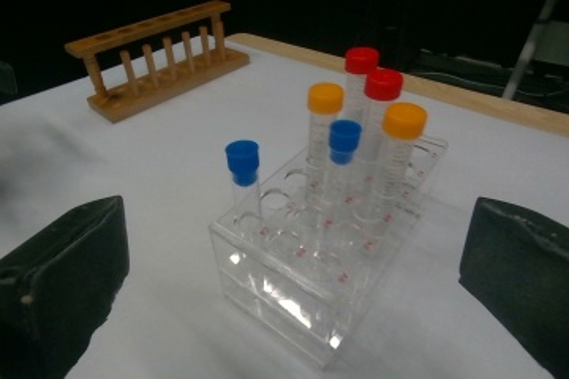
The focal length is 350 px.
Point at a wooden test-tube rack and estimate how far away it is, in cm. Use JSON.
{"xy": [117, 101], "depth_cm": 43.9}
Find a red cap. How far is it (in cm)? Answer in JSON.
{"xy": [383, 79], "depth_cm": 19.3}
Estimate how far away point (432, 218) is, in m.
0.282
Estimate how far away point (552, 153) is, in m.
0.333
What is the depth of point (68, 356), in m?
0.064
